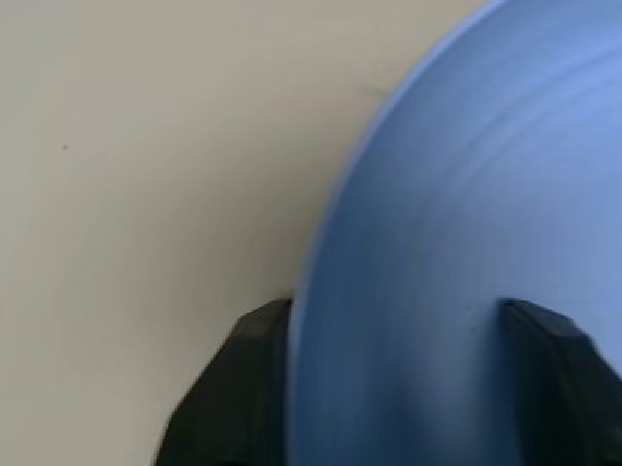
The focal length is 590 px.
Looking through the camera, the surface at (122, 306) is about 14.3 cm away.
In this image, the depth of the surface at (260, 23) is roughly 15.8 cm.
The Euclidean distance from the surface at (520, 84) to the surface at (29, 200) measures 12.1 cm.
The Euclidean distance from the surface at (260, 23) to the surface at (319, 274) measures 7.7 cm.
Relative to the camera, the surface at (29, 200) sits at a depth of 15.5 cm.
